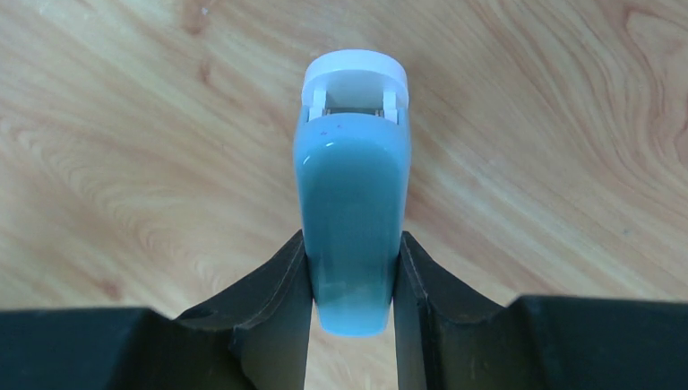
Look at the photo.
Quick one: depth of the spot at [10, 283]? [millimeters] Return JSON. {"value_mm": 239}
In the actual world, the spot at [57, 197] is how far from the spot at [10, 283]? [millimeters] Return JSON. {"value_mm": 77}
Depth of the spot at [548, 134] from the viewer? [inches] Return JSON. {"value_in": 6.3}
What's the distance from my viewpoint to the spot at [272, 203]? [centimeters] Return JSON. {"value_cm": 19.2}
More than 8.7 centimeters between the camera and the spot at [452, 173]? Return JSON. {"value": true}
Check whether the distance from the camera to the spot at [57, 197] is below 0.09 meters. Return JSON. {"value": false}
